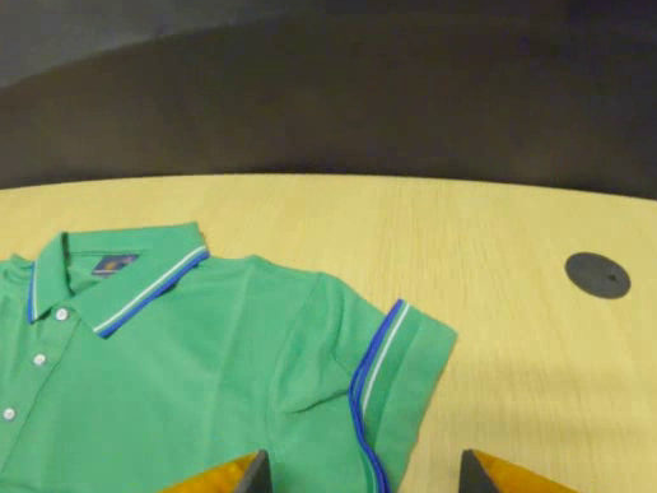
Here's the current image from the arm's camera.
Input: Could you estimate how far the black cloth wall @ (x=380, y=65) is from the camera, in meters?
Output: That's 0.328 m.
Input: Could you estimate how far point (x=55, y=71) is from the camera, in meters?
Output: That's 0.374 m.
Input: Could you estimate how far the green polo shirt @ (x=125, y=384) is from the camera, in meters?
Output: That's 0.202 m.
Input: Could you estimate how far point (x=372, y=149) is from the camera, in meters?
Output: That's 0.390 m.
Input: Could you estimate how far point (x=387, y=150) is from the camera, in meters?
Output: That's 0.388 m.
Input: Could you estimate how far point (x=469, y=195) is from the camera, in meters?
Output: That's 0.357 m.
